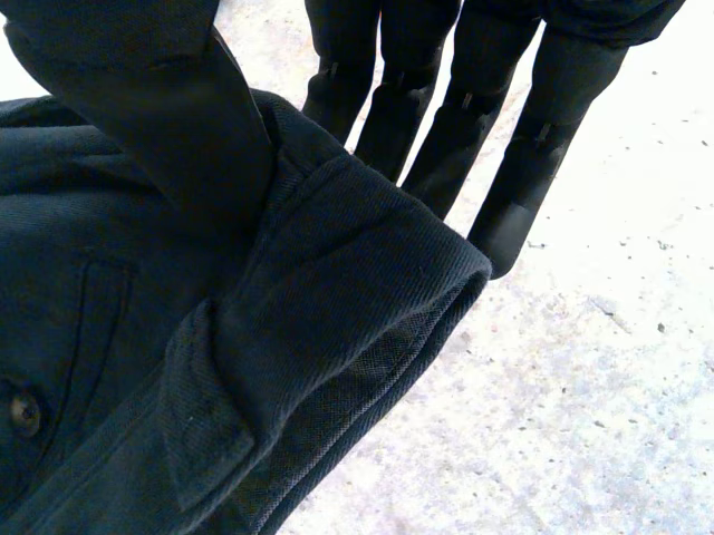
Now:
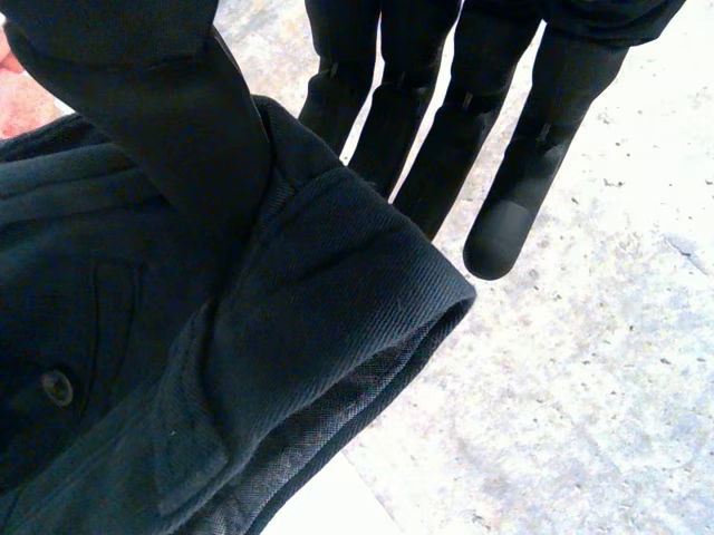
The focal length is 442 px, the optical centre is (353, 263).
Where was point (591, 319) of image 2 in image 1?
[524, 382]
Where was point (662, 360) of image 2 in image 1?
[595, 423]
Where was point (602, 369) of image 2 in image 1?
[539, 435]
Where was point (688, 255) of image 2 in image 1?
[611, 315]
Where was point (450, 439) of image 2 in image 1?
[387, 520]
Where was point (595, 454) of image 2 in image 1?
[538, 529]
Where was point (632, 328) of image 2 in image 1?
[564, 390]
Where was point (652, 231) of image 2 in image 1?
[575, 291]
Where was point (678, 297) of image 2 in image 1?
[606, 356]
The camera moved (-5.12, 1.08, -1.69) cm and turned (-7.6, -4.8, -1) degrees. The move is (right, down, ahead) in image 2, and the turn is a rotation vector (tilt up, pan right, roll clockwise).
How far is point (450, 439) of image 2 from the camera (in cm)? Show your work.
Same point in image 1: (387, 520)
Lens distortion: small
With the camera's turn undone = (387, 520) rotated by (7.6, 4.8, 1) degrees = (417, 449)
Shift in x = 417 - 450 = -33 px
Pixels from centre = 417 - 353 = 64 px
Depth = (focal length · move right - pixels from centre · move ahead) / shift = (442 · (-5.12) - 64 · (-1.69)) / (-33) = (-2263.04 - (-108.16)) / (-33) = -2154.88 / (-33) = 65.3 cm
